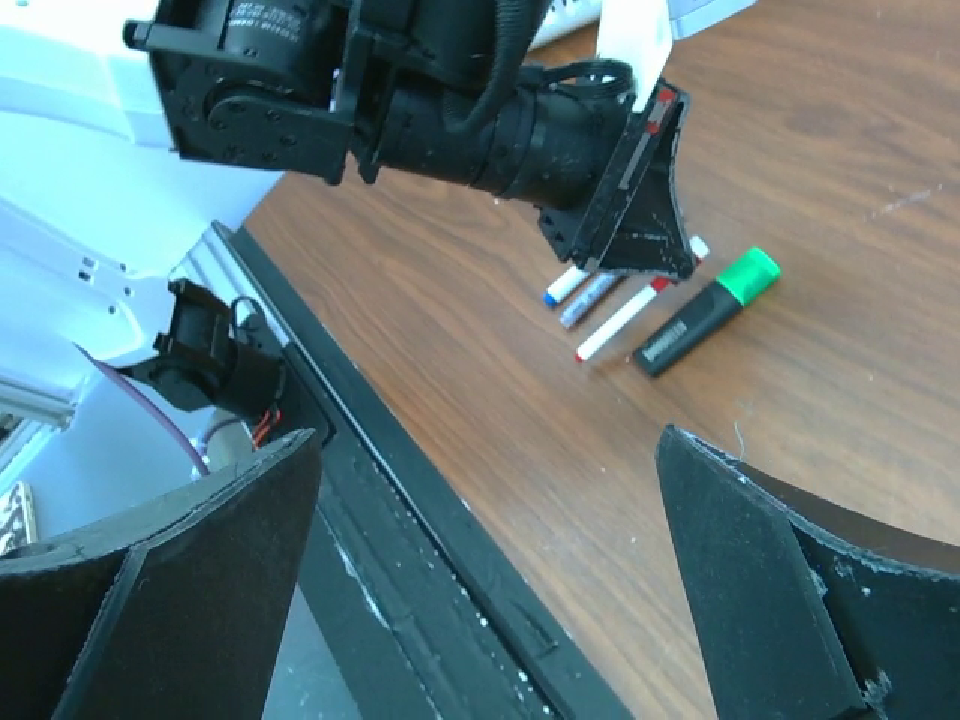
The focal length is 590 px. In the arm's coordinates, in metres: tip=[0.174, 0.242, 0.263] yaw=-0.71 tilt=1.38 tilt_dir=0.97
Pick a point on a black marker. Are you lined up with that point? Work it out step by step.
Black marker: at (735, 288)
Going straight down, the gripper lands at: (690, 569)
Error right in the picture ≈ 0.057 m
Error up in the picture ≈ 0.165 m
Picture right, in the arm's axes = (cos(yaw), sin(yaw)) = (cos(-0.71), sin(-0.71)) = (0.758, -0.652)
Picture up, in the arm's axes = (-sin(yaw), cos(yaw)) = (0.652, 0.758)
Move = error right * picture right + error up * picture up = 0.057 * (0.758, -0.652) + 0.165 * (0.652, 0.758) = (0.151, 0.088) m
New position = tip + move = (0.174, 0.242) + (0.151, 0.088) = (0.325, 0.330) m
Distance to move = sqrt(0.151^2 + 0.088^2) = 0.175 m
Lined up (within 0.02 m)? 0.175 >= 0.02, so no
